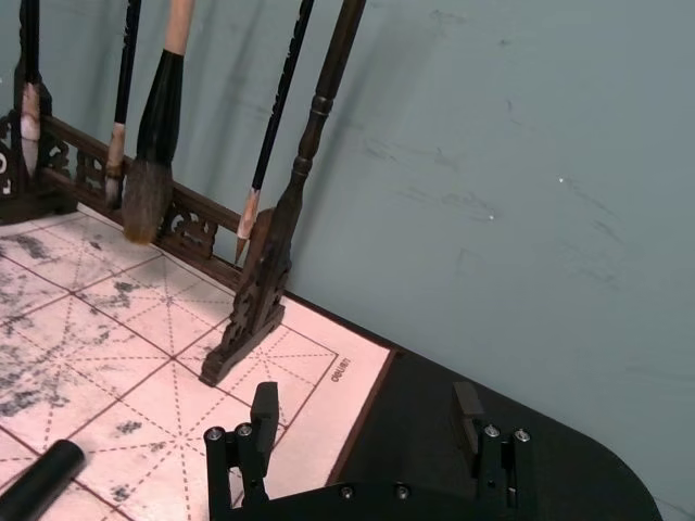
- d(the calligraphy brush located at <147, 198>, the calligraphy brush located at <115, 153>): 51 millimeters
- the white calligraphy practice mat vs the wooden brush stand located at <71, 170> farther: the wooden brush stand
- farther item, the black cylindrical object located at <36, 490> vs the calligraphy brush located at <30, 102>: the calligraphy brush
